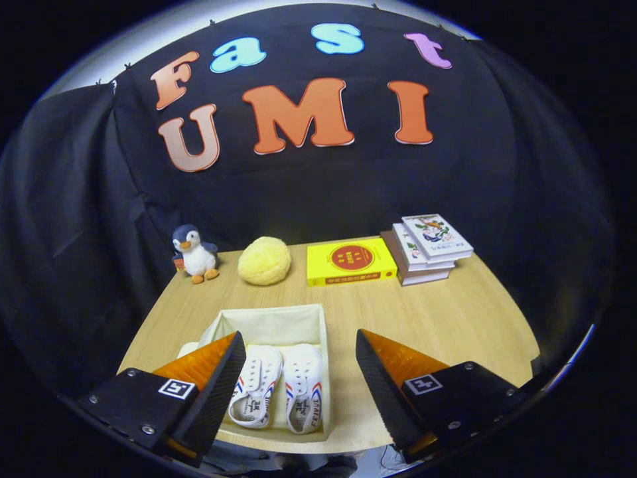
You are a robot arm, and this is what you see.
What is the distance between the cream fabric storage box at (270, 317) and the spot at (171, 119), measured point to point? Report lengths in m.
0.989 m
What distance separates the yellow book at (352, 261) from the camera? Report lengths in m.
0.670 m
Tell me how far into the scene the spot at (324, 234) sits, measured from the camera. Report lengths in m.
0.946 m
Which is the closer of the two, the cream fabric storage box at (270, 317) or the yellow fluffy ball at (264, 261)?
The cream fabric storage box
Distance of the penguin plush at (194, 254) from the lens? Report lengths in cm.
67.2 cm
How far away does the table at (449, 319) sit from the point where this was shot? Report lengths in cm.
44.9 cm
